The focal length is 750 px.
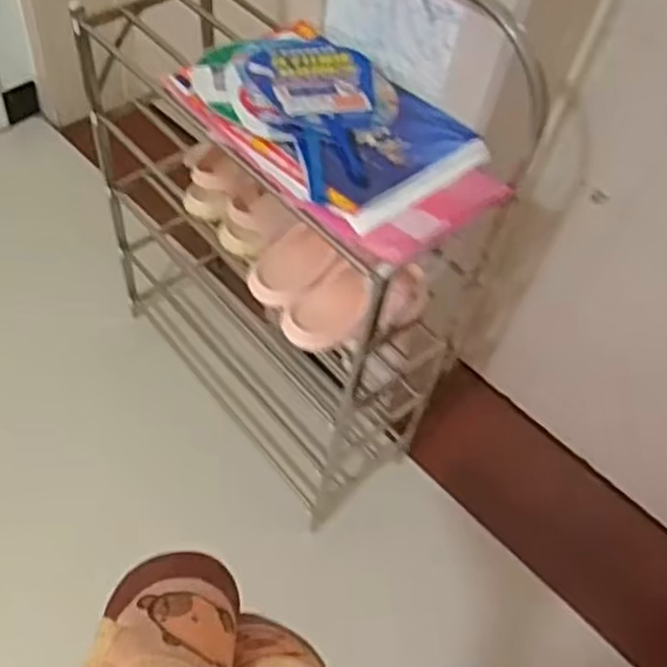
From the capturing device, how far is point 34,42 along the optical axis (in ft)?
6.014

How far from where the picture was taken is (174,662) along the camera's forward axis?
1.320 ft

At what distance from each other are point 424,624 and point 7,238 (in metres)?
1.568

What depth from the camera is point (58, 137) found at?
6.800ft

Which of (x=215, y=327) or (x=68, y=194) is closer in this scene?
(x=215, y=327)

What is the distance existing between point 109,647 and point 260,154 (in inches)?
23.64

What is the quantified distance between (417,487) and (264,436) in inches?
12.24

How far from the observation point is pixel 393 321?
0.905 metres

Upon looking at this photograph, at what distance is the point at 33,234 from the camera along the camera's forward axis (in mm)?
2171

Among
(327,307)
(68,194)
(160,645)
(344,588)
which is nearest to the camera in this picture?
(160,645)

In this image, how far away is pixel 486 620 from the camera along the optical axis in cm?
135.4

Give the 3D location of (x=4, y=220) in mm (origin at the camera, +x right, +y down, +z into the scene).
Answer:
(-957, -329, 2114)

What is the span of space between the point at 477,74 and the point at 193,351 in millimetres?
855

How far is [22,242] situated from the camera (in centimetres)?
216.1

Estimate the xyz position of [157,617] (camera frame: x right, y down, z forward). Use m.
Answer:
(-0.102, 0.165, 0.434)

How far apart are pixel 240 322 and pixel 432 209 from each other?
0.734 meters

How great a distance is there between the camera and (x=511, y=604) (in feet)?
4.442

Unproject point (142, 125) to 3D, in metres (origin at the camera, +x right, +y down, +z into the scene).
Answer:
(-0.336, -0.367, 1.296)

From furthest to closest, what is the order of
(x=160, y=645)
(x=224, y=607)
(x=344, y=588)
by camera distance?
(x=344, y=588) → (x=224, y=607) → (x=160, y=645)

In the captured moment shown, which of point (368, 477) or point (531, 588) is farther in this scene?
point (368, 477)

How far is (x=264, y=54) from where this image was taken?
1.004 metres

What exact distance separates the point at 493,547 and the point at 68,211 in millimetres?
1525

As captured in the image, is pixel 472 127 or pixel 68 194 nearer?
pixel 472 127
